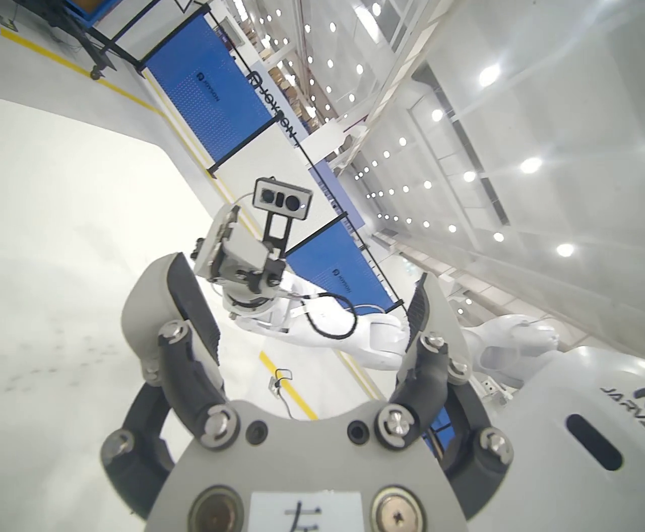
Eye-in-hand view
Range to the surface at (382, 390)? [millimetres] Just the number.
4106
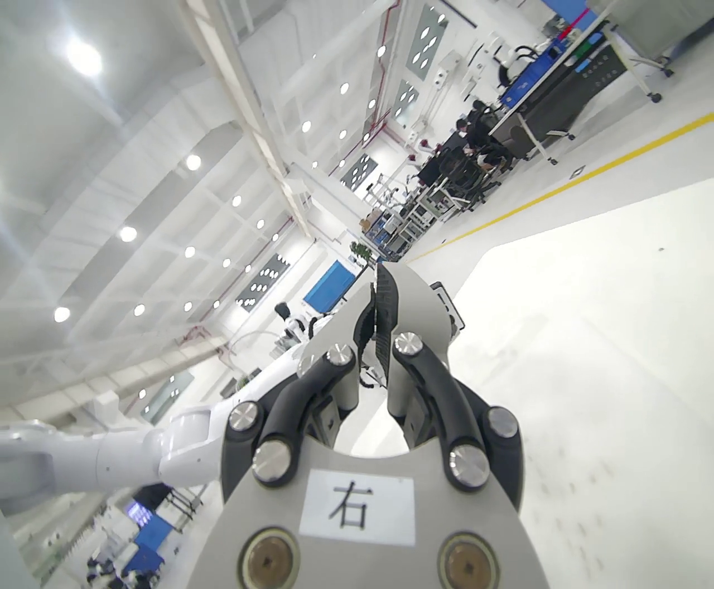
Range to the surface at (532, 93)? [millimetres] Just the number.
2477
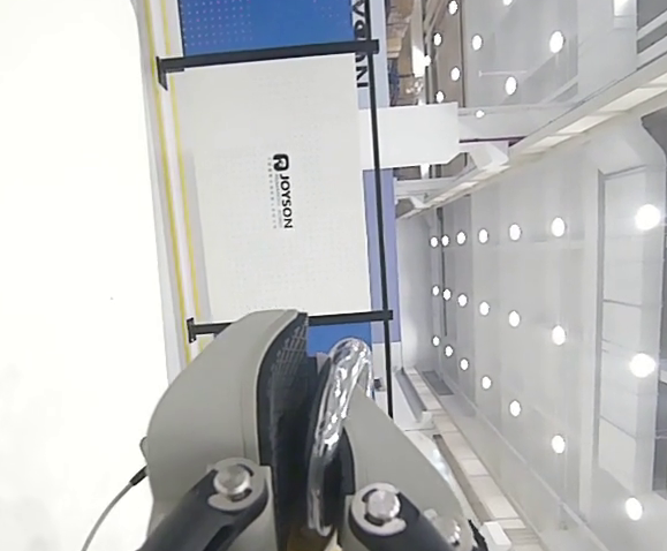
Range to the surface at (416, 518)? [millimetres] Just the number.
87
